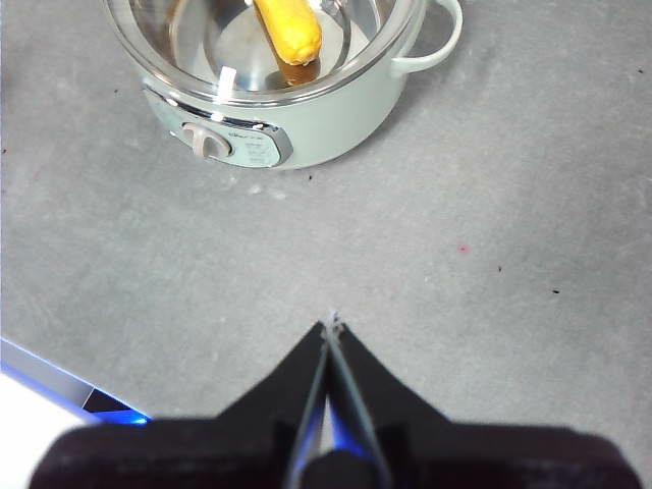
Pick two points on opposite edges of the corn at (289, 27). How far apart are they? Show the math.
True size: about 3.9 cm
Edges: (270, 36), (315, 17)
Size in pixels = sqrt((315 - 270)^2 + (36 - 17)^2) = 49 px
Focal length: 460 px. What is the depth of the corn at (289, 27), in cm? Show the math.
Depth = focal length * true size / size in pixels = 460 * 3.9 / 49 = 36.6 cm
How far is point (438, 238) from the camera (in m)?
0.425
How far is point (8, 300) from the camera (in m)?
0.415
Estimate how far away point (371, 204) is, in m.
0.432
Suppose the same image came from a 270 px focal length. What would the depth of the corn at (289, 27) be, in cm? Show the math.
Depth = focal length * true size / size in pixels = 270 * 3.9 / 49 = 21.5 cm
